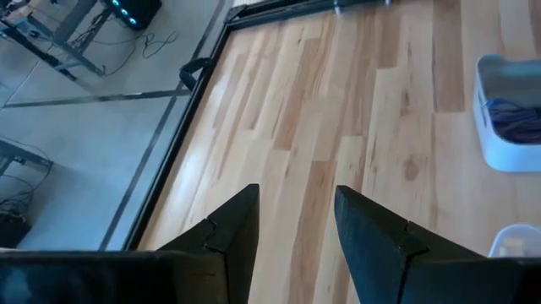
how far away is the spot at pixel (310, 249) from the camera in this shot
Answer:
Relative to the camera, the spot at pixel (310, 249) sits at a depth of 1.3 ft.
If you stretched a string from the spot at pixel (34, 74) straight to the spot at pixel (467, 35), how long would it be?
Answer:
The spot at pixel (467, 35) lies at a distance from the spot at pixel (34, 74) of about 17.4 ft.
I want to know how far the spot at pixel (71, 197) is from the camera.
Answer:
In camera coordinates, the spot at pixel (71, 197) has a depth of 7.3 ft.
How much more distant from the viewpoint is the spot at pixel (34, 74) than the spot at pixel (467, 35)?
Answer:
Along the optical axis, the spot at pixel (34, 74) is offset behind the spot at pixel (467, 35) by 11.6 ft.
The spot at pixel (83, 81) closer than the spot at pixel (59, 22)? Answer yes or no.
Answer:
no
